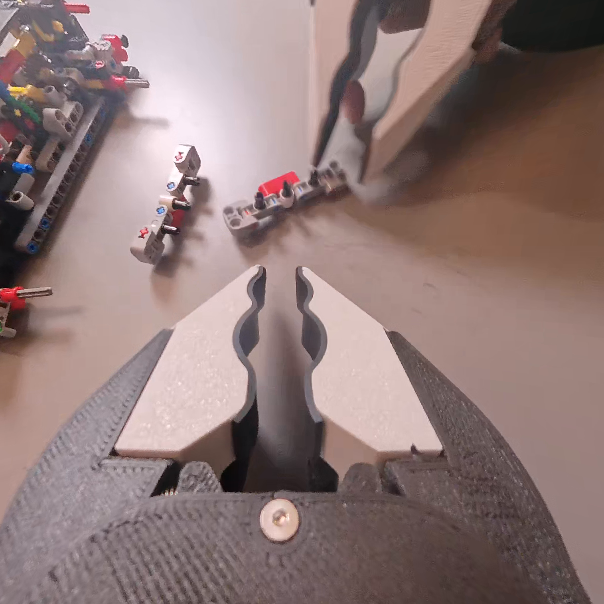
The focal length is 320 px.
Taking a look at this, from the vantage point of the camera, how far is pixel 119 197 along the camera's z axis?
190 mm

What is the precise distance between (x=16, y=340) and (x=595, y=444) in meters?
0.270

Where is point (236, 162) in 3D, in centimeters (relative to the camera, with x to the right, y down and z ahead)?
(-4.1, -8.6, 19.6)

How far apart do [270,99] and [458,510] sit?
236 millimetres

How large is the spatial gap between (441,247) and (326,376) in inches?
4.72

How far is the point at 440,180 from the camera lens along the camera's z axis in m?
0.185

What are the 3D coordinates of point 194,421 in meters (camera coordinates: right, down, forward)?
(-0.023, 0.026, 0.068)

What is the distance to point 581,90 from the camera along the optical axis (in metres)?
0.202

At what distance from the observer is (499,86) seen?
20.7cm

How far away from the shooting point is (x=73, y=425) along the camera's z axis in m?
0.065

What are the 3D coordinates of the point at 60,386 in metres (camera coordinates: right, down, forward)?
(-0.119, 0.041, 0.151)

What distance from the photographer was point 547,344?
0.152 meters

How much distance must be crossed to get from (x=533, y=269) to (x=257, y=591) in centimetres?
17.8

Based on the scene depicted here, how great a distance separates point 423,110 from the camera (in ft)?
0.472

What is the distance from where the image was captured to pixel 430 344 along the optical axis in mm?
153

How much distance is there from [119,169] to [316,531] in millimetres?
225

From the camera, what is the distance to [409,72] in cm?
13.6

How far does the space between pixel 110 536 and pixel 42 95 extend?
0.254m
